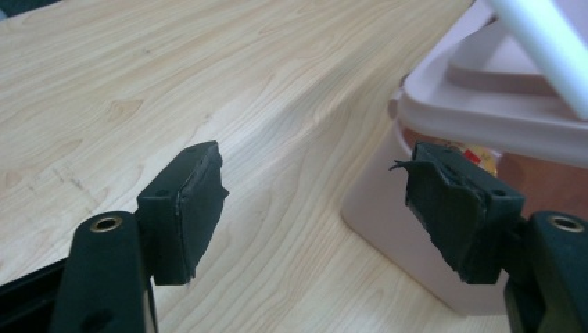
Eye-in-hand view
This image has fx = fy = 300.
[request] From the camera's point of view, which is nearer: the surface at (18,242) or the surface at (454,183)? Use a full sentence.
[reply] For the surface at (18,242) versus the surface at (454,183), closer to the camera is the surface at (454,183).
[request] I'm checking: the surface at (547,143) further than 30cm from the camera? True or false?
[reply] False.
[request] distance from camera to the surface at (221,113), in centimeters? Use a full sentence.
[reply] Along the camera's viewing axis, the surface at (221,113) is 31.4cm out.
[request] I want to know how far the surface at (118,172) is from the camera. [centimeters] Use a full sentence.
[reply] From the viewpoint of this photo, the surface at (118,172) is 26.4cm away.
